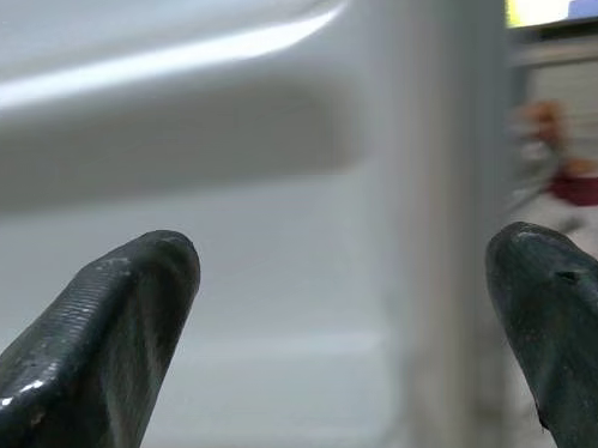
The estimated depth of the spot at (103, 427) from the camera is 6.3 centimetres.
The range from the camera to the spot at (72, 295) is 7.1 centimetres.
The range from the camera to the spot at (140, 286) is 7.5 centimetres.
From where the picture was taken, the spot at (526, 326) is about 8.5 centimetres away.
From the viewpoint of this photo, the spot at (143, 304) is 7.6 centimetres away.
